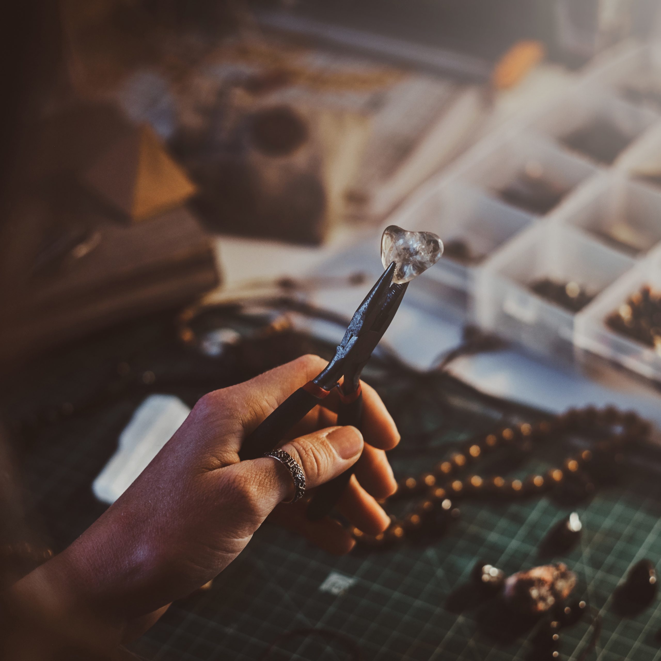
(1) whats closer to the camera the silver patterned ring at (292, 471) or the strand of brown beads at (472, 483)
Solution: The silver patterned ring
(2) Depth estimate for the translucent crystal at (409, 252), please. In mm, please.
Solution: ~382 mm
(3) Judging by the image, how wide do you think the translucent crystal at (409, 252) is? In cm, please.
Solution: ~2.3 cm
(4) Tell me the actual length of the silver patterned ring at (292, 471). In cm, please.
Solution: ~2.1 cm
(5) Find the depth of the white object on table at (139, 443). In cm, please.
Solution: ~54.4 cm
